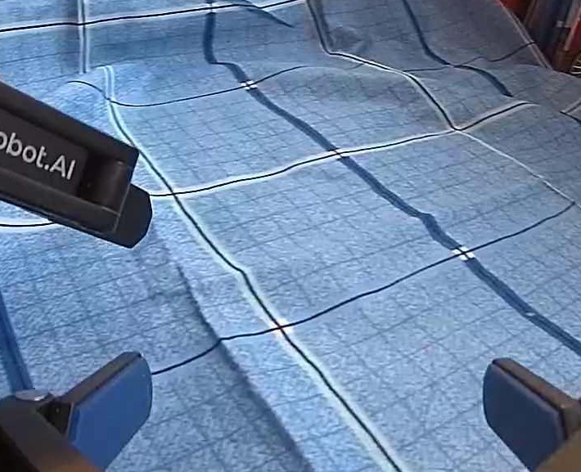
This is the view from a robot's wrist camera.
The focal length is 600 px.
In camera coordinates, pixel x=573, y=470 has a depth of 68 millimeters.
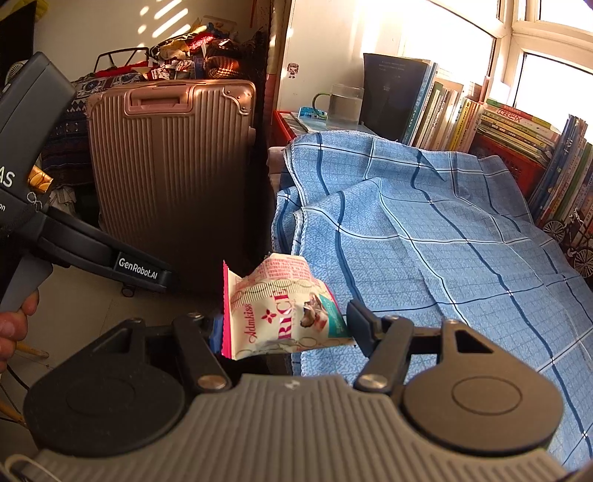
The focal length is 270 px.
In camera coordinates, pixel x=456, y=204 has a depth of 419 millimeters.
